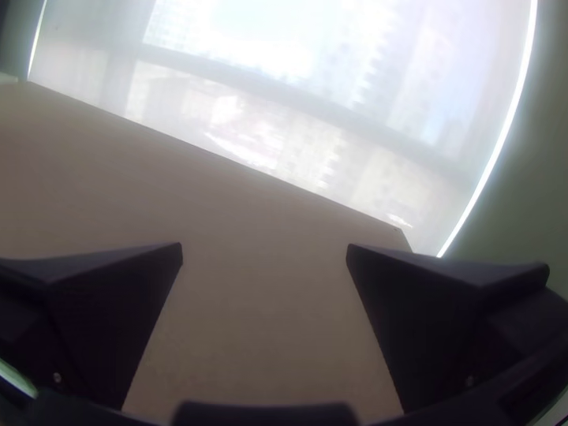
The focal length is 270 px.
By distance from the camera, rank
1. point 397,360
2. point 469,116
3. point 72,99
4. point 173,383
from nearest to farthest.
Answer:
point 397,360, point 173,383, point 72,99, point 469,116

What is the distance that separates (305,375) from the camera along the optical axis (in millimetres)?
200

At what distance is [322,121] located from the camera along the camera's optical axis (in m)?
0.71

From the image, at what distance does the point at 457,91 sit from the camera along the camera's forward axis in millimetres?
597

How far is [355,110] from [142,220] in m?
0.60

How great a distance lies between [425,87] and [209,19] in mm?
651

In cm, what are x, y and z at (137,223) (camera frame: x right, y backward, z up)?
(-16.7, -27.9, -1.6)

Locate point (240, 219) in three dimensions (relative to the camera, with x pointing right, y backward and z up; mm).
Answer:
(-61, -376, -10)

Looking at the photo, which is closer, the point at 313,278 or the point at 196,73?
the point at 313,278

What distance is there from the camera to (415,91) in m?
0.63

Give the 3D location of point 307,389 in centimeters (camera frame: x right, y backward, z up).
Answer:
(2.1, -18.8, -14.5)

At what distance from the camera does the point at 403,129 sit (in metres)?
0.68

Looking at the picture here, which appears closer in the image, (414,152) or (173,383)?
(173,383)

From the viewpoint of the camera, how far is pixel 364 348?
247mm

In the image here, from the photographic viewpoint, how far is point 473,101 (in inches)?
23.50

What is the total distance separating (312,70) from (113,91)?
685 millimetres

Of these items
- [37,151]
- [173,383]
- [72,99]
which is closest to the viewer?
[173,383]

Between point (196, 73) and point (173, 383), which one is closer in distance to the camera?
point (173, 383)

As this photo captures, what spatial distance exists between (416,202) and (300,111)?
17.12 inches

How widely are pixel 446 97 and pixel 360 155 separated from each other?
1.037 feet

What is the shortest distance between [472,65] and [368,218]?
560 mm

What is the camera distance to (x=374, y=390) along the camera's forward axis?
0.20 meters

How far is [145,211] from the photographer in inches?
11.94
